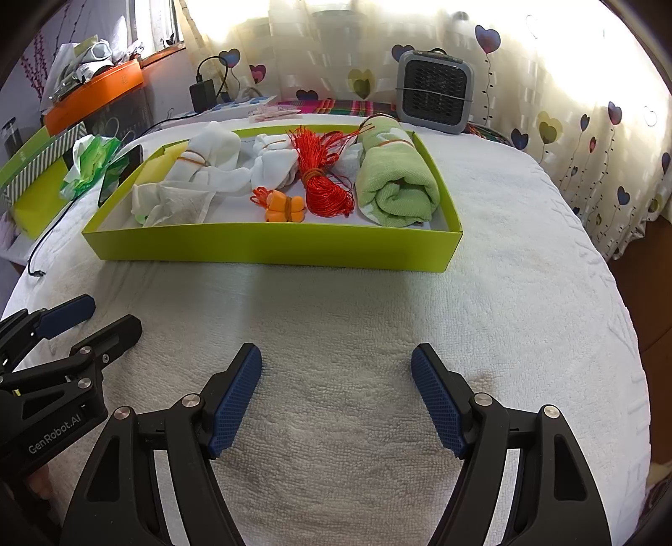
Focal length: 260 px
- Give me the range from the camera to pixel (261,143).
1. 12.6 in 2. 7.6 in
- 2.
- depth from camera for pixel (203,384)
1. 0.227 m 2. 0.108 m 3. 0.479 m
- 2.
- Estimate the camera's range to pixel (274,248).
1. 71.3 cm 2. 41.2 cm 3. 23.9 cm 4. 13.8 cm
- 4.
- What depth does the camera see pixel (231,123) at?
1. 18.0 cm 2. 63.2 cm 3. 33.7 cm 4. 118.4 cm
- 3.
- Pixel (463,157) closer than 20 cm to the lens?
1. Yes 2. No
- 2.
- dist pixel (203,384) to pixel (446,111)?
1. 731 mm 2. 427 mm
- 2.
